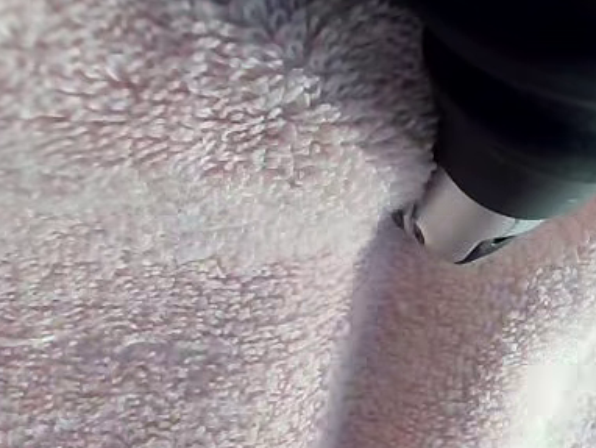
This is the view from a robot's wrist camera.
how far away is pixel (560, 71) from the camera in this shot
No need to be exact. Roughly 0.05m from the viewpoint.
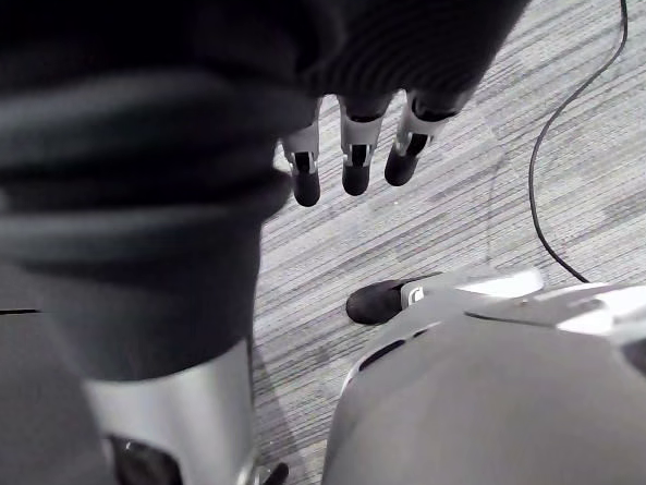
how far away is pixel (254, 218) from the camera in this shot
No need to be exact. Roughly 0.06m from the viewpoint.
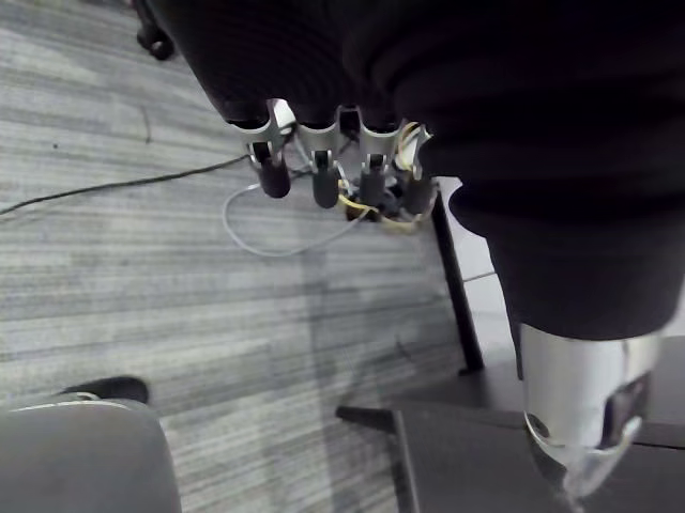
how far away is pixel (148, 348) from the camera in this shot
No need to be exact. Roughly 0.52m from the viewpoint.
